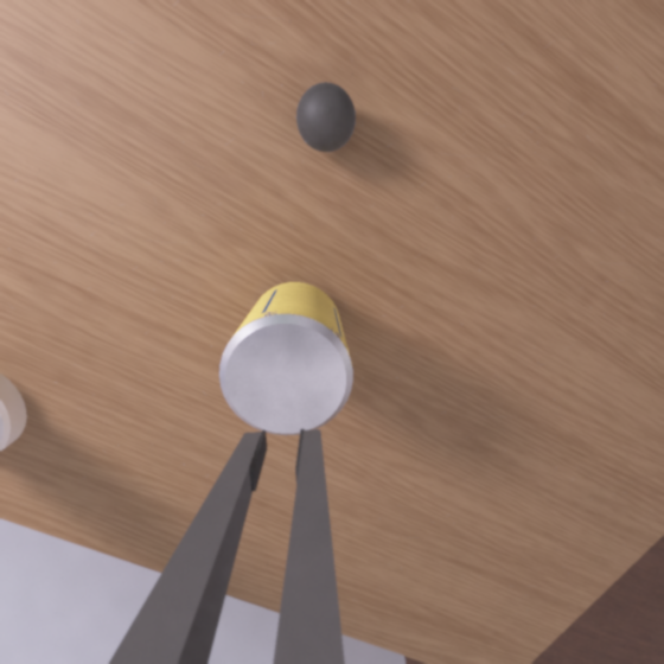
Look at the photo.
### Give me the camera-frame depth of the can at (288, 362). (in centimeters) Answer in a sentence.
The can at (288, 362) is at a depth of 18.7 cm.

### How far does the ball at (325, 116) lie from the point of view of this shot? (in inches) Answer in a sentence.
The ball at (325, 116) appears at a camera distance of 8.5 in.

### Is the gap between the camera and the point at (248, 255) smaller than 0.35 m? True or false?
true

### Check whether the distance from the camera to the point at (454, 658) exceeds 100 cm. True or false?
false

